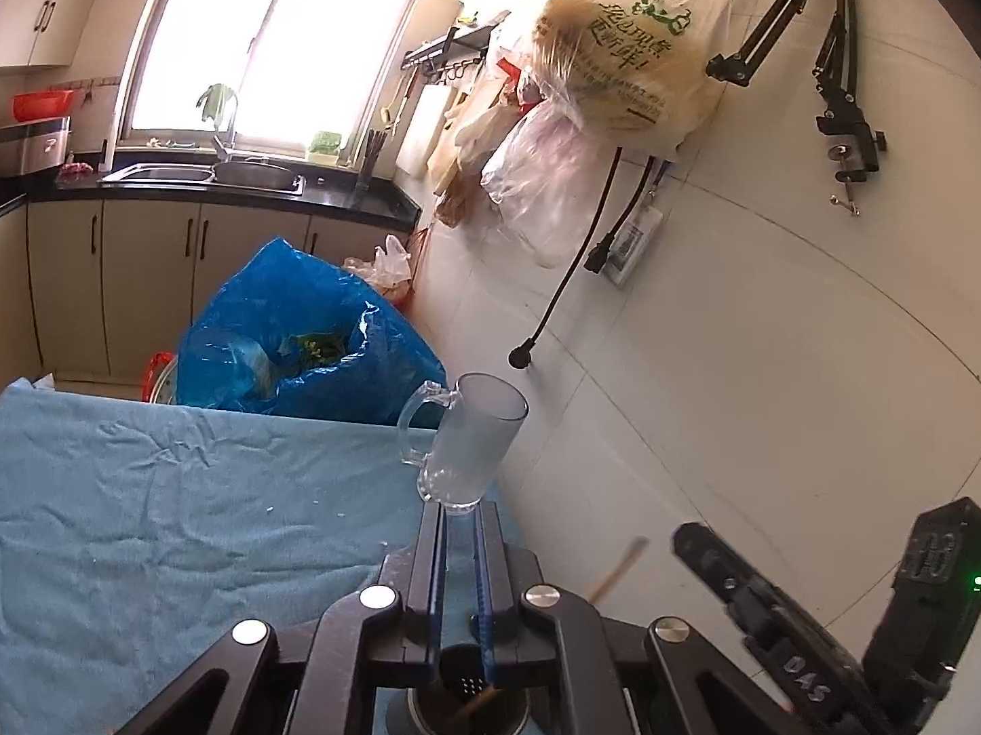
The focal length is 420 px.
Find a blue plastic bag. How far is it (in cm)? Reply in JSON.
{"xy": [289, 315], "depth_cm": 68.3}
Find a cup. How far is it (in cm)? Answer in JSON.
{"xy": [485, 407], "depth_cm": 41.1}
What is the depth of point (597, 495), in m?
0.530
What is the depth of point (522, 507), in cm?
67.3
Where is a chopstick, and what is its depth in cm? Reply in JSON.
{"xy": [636, 548], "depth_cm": 45.9}
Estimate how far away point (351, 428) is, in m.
0.526
